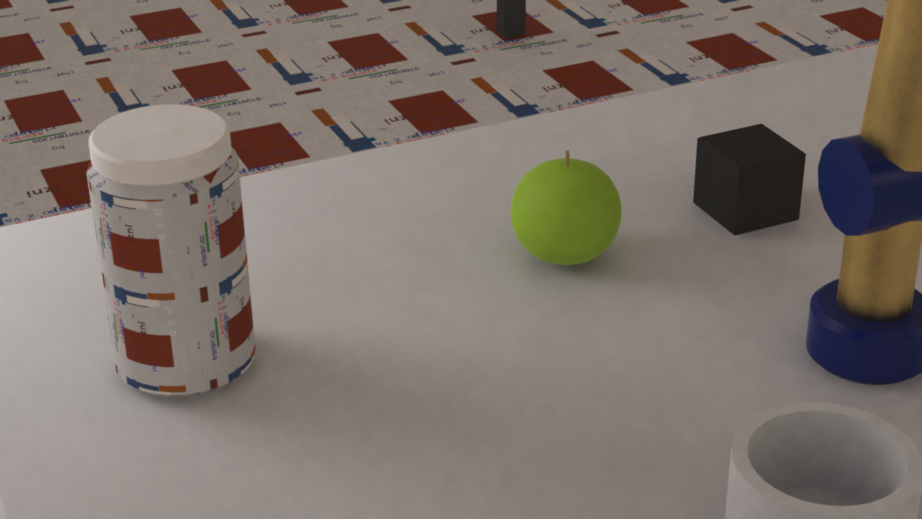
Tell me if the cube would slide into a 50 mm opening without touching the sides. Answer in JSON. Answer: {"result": false}
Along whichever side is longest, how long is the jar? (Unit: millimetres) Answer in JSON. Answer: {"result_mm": 163}
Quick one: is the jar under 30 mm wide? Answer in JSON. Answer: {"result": false}
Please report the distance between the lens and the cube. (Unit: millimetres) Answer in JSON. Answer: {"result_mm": 1042}
